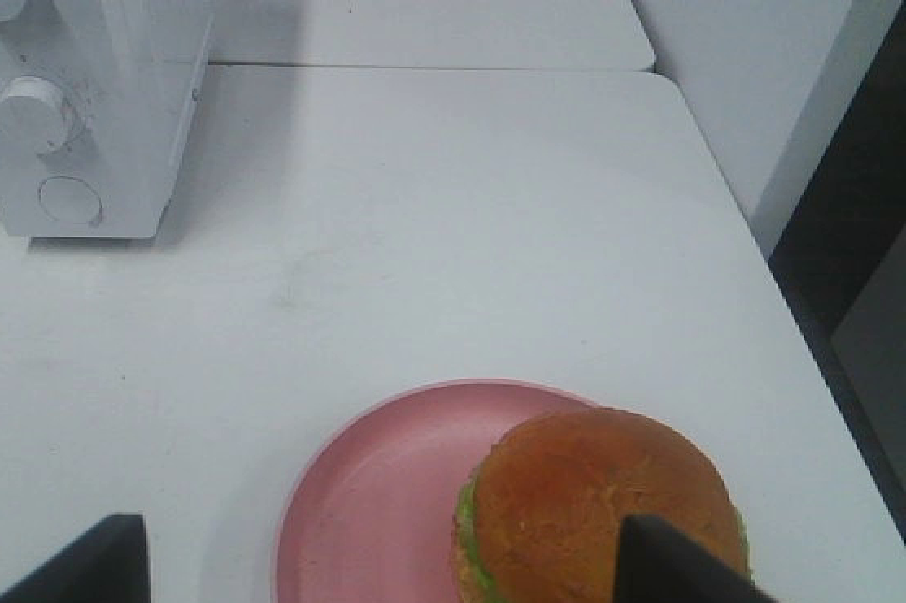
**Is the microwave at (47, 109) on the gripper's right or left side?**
Left, that's it.

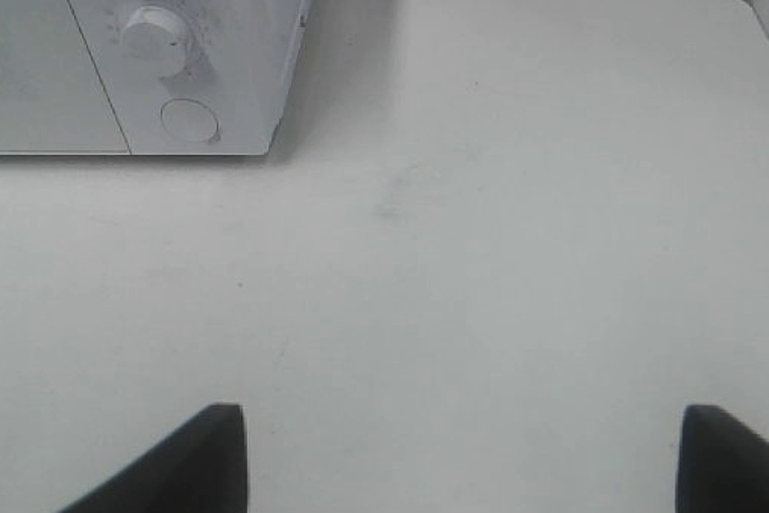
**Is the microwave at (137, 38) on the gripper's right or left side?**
Left, that's it.

